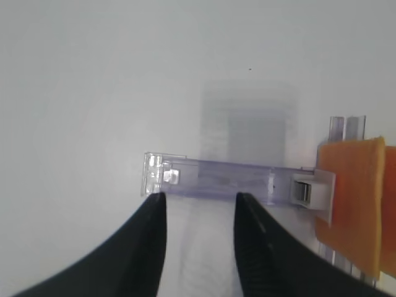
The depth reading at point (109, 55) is 0.28 m.
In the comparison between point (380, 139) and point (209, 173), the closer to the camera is point (380, 139).
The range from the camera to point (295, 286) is 0.06 m.
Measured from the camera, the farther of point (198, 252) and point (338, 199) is point (198, 252).
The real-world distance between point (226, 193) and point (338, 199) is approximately 0.09 m.
